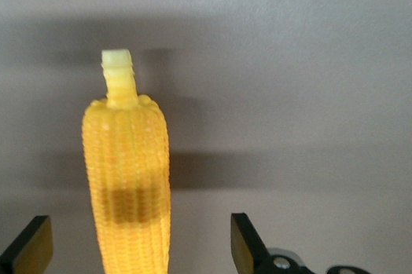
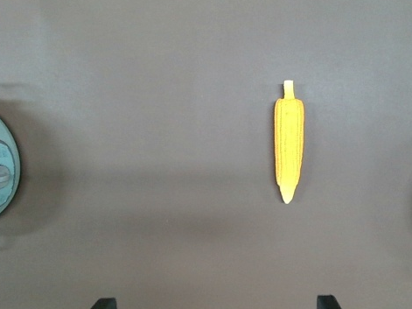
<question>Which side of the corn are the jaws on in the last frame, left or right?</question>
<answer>Left.</answer>
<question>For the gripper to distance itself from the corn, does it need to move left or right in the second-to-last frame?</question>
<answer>Right.</answer>
